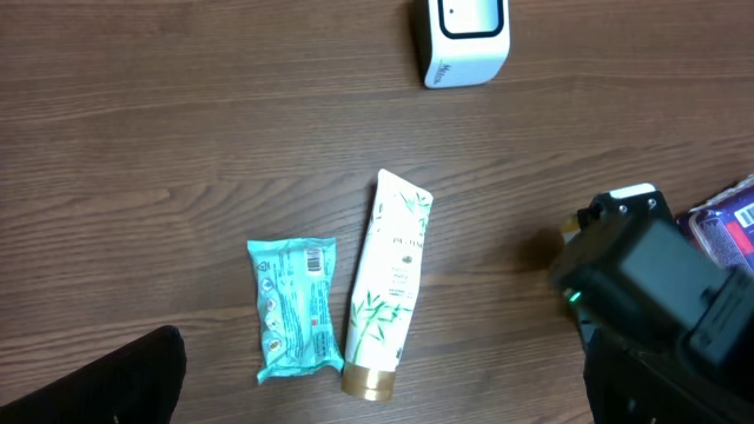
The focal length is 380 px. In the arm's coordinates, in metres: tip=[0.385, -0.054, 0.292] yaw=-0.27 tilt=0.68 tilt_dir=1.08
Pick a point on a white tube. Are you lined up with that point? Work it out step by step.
White tube: at (385, 289)
Where the gripper would land if it went straight down: (324, 308)
Error right in the image ~ 0.057 m
Error up in the image ~ 0.019 m
Image right, in the arm's axes = (cos(yaw), sin(yaw)) = (cos(-0.27), sin(-0.27)) = (0.964, -0.267)
Image up, in the arm's axes = (-sin(yaw), cos(yaw)) = (0.267, 0.964)
Move = error right * image right + error up * image up = 0.057 * (0.964, -0.267) + 0.019 * (0.267, 0.964) = (0.060, 0.003) m
Goal = tip + move = (0.385, -0.054) + (0.060, 0.003) = (0.445, -0.051) m
Length of the move = sqrt(0.060**2 + 0.003**2) = 0.060 m
Lined up (within 0.02 m)? 0.060 >= 0.02, so no
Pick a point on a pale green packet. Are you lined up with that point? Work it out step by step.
Pale green packet: at (295, 263)
Where the gripper would land if it went straight down: (324, 308)
Error right in the image ~ -0.028 m
Error up in the image ~ 0.042 m
Image right, in the arm's axes = (cos(yaw), sin(yaw)) = (cos(-0.27), sin(-0.27)) = (0.964, -0.267)
Image up, in the arm's axes = (-sin(yaw), cos(yaw)) = (0.267, 0.964)
Move = error right * image right + error up * image up = -0.028 * (0.964, -0.267) + 0.042 * (0.267, 0.964) = (-0.016, 0.048) m
Goal = tip + move = (0.385, -0.054) + (-0.016, 0.048) = (0.369, -0.006) m
Length of the move = sqrt((-0.016)**2 + 0.048**2) = 0.051 m
Lined up (within 0.02 m)? 0.051 >= 0.02, so no
